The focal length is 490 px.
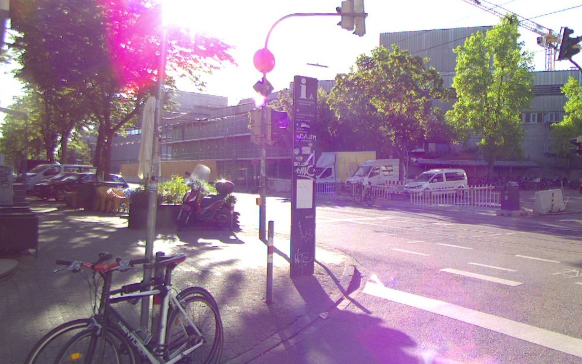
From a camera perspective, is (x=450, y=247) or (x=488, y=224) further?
(x=488, y=224)

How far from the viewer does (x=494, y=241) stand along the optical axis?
10.8m

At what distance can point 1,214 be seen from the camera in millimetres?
8112

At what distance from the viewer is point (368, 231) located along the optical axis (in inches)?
515

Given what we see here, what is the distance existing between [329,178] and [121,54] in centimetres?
1723

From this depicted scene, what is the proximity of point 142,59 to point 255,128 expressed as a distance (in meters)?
11.3

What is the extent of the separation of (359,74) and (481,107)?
673 inches

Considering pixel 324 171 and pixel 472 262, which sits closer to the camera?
pixel 472 262

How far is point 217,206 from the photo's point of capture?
13363 mm

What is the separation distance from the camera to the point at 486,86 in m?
43.4

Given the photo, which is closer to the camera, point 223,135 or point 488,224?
point 488,224

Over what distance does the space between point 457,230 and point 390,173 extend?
2468cm

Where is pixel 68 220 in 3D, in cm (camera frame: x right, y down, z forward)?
(-571, 94, 1296)

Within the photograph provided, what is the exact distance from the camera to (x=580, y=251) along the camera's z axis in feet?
31.0

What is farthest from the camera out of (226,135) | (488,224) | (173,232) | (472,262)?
(226,135)

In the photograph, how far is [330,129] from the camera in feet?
142

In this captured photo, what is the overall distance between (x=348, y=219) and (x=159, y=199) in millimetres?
6114

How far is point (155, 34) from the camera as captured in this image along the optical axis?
3711 millimetres

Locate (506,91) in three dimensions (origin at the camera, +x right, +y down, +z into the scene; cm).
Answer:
(1978, -804, 4324)

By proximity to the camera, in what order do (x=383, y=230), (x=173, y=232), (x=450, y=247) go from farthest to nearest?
1. (x=383, y=230)
2. (x=173, y=232)
3. (x=450, y=247)

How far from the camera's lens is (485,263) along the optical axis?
831 centimetres

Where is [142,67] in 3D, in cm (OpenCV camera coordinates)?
(-638, -475, 2135)

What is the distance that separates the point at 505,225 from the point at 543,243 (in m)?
3.76
